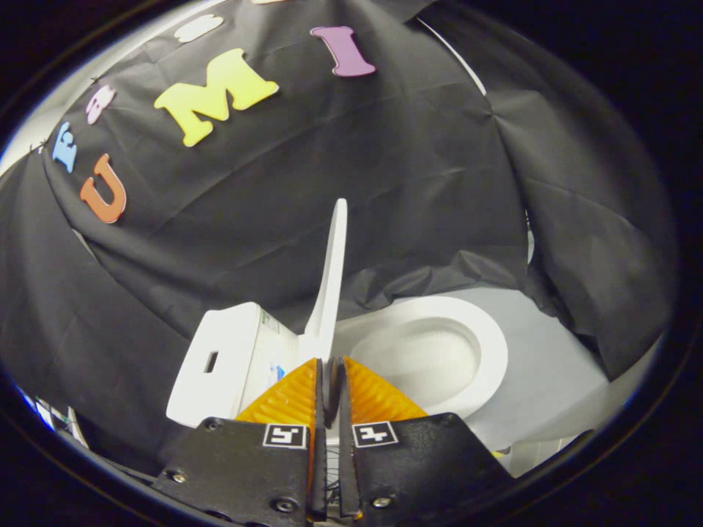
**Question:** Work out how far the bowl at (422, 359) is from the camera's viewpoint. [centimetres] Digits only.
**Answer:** 54.5

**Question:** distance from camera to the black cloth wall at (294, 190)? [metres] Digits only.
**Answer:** 0.854

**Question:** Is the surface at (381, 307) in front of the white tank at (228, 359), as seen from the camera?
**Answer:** No

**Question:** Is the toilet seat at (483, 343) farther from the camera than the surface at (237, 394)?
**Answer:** Yes

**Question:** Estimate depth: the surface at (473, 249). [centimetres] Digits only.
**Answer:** 103.6

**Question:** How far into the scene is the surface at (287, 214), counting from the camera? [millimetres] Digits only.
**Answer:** 915

